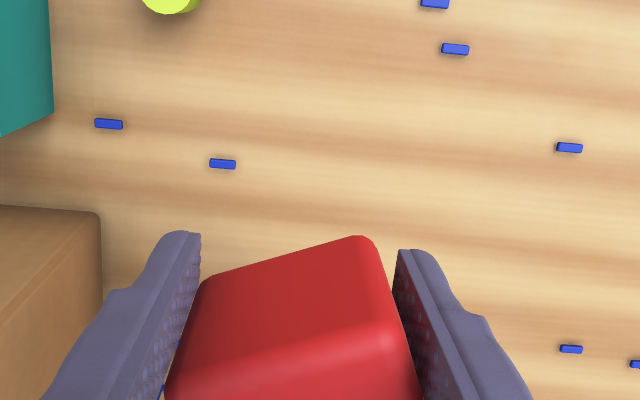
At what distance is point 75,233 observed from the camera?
27.5 centimetres

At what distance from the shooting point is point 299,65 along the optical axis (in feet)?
0.926

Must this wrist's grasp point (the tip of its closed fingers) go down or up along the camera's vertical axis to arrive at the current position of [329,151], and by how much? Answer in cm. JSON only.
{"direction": "up", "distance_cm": 4.6}

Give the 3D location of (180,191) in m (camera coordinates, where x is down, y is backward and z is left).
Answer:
(-0.005, -0.303, 0.076)

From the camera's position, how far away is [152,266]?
13.8 cm

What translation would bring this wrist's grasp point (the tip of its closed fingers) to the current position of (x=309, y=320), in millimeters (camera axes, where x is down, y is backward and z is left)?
(7, 43, -4)

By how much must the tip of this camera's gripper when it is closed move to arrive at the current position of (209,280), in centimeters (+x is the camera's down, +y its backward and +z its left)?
(0.3, 0.8, 2.5)

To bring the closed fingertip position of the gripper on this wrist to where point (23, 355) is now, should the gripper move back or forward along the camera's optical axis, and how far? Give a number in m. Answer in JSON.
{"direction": "forward", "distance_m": 0.055}

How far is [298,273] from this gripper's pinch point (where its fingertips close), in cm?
2.0

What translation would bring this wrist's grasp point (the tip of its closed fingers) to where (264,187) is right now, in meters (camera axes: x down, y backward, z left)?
(-0.027, -0.137, 0.024)

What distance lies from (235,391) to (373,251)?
5.5cm

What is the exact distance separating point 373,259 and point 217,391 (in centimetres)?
5.3

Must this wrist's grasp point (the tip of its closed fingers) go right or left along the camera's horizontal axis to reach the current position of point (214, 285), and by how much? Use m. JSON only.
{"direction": "left", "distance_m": 0.023}

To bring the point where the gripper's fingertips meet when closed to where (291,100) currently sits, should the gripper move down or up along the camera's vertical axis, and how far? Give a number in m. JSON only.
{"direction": "up", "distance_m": 0.072}

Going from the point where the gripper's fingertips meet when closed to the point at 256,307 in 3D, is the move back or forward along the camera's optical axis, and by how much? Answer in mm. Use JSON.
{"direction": "back", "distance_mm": 30}

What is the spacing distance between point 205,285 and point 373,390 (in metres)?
0.062

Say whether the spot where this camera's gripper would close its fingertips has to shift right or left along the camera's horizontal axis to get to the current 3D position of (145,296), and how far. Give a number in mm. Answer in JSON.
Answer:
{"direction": "left", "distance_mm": 32}

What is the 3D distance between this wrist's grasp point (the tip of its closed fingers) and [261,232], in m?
0.148

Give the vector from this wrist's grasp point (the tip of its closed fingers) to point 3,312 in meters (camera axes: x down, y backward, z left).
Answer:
(0.022, -0.040, 0.112)

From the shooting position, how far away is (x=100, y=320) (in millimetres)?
112
